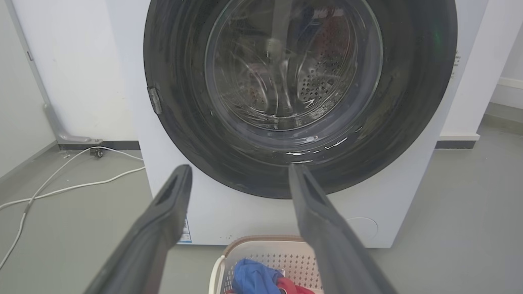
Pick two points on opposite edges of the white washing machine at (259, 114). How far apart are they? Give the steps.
True size: about 59.4 cm
Opposite edges: (134, 114), (446, 114)
Apparent size = 446 - 134 = 312 px
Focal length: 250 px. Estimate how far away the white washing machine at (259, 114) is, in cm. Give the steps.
Distance = focal length * true size / apparent size = 250 * 59.4 / 312 = 47.6 cm
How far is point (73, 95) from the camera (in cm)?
108.4
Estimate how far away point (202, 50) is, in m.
0.423
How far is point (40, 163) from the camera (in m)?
1.135
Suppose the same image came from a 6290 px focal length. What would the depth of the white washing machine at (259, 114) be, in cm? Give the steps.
Distance = focal length * true size / apparent size = 6290 * 59.4 / 312 = 1197.5 cm
